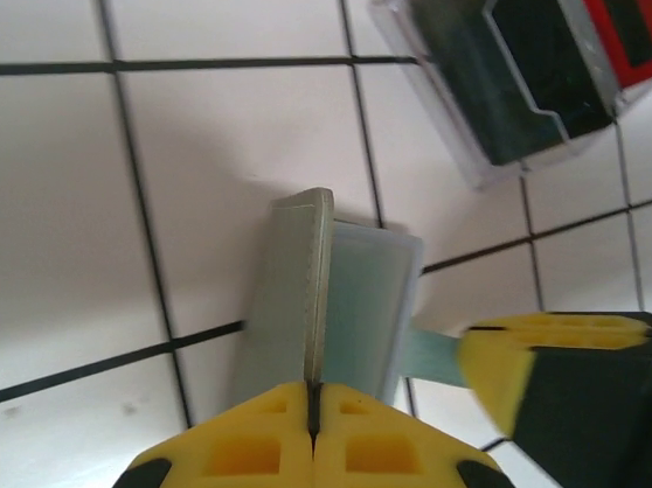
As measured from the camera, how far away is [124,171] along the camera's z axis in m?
0.157

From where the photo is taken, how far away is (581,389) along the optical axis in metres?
0.150

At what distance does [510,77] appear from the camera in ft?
0.660

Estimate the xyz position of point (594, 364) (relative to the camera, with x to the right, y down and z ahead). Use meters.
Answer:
(0.084, 0.038, 0.148)

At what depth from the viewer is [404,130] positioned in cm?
21.8

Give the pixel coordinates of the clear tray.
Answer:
[467,161]

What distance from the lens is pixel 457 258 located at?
0.767ft

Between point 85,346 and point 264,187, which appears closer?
point 85,346

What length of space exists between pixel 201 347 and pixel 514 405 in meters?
0.114

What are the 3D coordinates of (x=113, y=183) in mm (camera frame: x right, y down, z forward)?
(-73, -21, 155)

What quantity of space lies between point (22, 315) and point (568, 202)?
280 mm

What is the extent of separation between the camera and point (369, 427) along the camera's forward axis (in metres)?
0.073

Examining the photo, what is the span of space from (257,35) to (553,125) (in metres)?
0.132

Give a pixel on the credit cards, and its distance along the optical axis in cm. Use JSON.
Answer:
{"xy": [545, 49], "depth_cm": 19.0}

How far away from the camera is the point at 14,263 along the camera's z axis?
14.1 cm

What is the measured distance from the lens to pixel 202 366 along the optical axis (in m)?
0.170

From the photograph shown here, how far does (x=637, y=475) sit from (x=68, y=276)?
0.193 metres

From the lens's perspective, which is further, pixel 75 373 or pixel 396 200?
pixel 396 200

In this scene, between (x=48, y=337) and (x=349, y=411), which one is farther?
(x=48, y=337)
